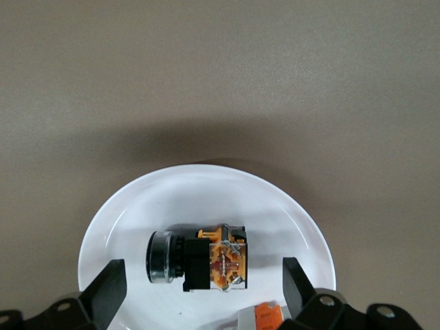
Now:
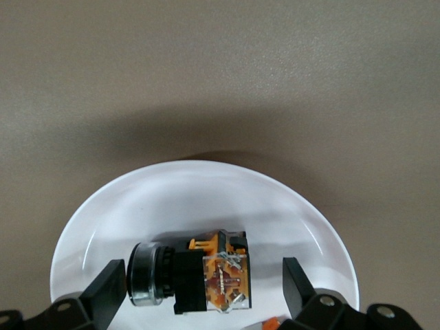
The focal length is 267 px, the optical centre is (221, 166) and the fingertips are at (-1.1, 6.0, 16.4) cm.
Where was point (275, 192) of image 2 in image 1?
[271, 194]
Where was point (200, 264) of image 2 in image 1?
[206, 250]
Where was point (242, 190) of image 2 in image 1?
[243, 190]
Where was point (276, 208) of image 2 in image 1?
[271, 207]
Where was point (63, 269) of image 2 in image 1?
[89, 255]
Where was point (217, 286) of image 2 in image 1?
[220, 269]
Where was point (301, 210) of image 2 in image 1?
[292, 210]
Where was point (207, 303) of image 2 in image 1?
[210, 283]
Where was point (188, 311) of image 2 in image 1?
[194, 289]
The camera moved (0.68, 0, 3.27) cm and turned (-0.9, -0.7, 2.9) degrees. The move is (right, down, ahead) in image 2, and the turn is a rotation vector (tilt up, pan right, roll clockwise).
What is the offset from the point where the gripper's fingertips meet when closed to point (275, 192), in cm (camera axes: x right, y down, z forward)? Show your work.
In image 1: (271, 194)
Lens distortion: small
With the camera's turn undone = (271, 194) rotated by (0.9, 0.7, -2.9) degrees = (276, 187)
Disparity in y = 187 - 192 = -5 px, too small to triangulate
Depth ≈ 15.1 cm
Right of the camera = (x - centre x) · depth / focal length = (275 - 221) · 15.1 / 267 = 3.1 cm
Down from the camera = (y - centre y) · depth / focal length = (192 - 166) · 15.1 / 267 = 1.5 cm
From the fingertips = (right, down, depth) - fingertips = (3.1, 1.5, 15.1) - (-1.1, 6.0, 16.4) = (4.2, -4.5, -1.3) cm
If I closed now, would that point be between the fingertips? no
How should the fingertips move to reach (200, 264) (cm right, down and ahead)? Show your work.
In image 1: (206, 250)
Lens distortion: small
With the camera's turn undone = (206, 250) rotated by (0.9, 0.7, -2.9) degrees = (213, 246)
Disparity in y = 246 - 264 = -18 px
Pixels from centre = 246 - 166 = 80 px
Depth = (focal length · move down - pixels from centre · move ahead) / disparity = (267 · 0 - 80 · 3.27) / (-18) = (0 - 261.6) / (-18) = -261.6 / (-18) = 14.5 cm
Right of the camera = (x - centre x) · depth / focal length = (200 - 221) · 14.5 / 267 = -1.1 cm
Down from the camera = (y - centre y) · depth / focal length = (264 - 166) · 14.5 / 267 = 5.3 cm
From the fingertips = (right, down, depth) - fingertips = (-1.1, 5.3, 14.5) - (-1.1, 6.0, 16.4) = (0.0, -0.7, -1.9) cm
If I closed now, would that point be between the fingertips? yes
